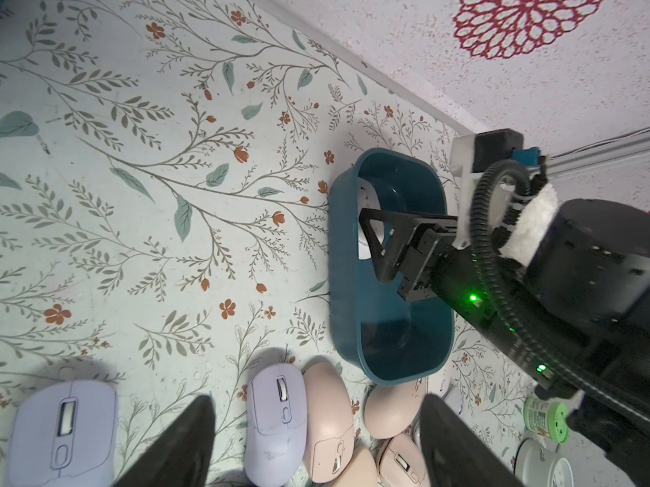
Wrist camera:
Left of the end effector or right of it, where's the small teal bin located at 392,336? right
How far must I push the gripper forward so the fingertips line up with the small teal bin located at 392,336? roughly 23.3 cm
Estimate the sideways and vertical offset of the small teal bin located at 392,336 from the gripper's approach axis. 9.5 cm right, then 19.1 cm down
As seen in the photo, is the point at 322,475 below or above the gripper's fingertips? below
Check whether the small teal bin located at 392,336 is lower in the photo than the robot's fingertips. no
